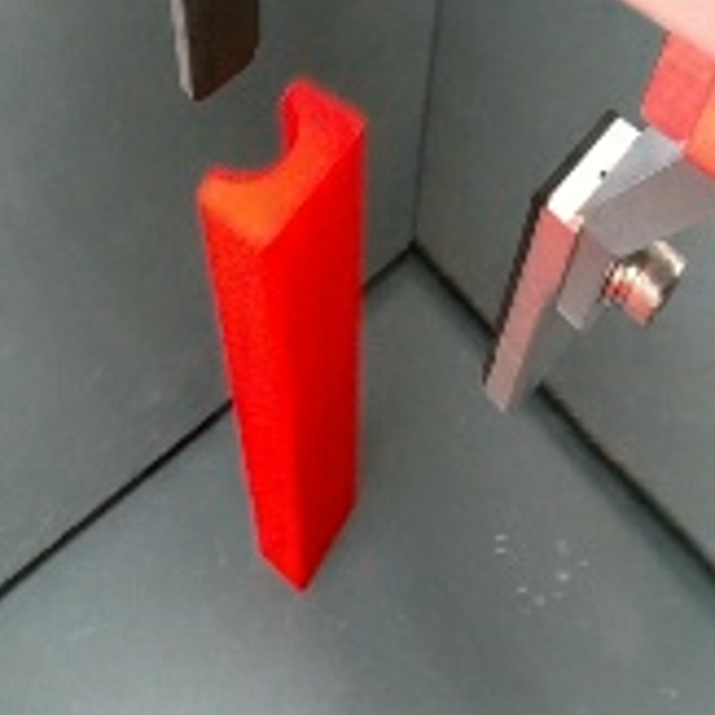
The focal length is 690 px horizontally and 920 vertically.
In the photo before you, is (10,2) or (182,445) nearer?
(10,2)

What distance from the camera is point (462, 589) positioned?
27.5 centimetres

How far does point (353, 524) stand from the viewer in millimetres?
286

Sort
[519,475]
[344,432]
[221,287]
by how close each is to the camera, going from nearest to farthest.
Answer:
[221,287], [344,432], [519,475]

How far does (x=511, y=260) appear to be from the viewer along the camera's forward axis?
0.32 meters

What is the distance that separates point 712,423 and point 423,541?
116 mm

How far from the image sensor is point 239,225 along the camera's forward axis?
0.15 metres

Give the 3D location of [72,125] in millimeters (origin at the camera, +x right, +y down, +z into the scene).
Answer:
(-113, -69, 263)

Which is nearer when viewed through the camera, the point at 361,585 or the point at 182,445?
the point at 361,585

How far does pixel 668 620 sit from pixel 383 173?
0.19 metres

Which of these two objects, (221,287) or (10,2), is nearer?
(221,287)

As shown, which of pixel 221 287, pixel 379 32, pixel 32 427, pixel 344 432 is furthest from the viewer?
pixel 379 32

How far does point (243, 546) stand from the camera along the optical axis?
0.28 meters

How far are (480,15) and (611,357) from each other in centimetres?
13.6

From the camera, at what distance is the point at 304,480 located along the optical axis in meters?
0.23

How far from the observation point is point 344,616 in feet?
0.88

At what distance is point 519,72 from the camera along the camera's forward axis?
31.8 cm

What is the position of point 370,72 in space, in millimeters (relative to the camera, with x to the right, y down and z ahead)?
(6, -102, 327)

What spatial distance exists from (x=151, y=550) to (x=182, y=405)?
47 millimetres

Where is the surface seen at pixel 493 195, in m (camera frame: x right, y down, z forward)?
(0.063, -0.057, 0.323)

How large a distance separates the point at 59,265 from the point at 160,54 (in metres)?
0.08

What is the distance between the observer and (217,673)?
258 millimetres

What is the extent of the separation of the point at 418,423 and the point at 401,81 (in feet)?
0.41
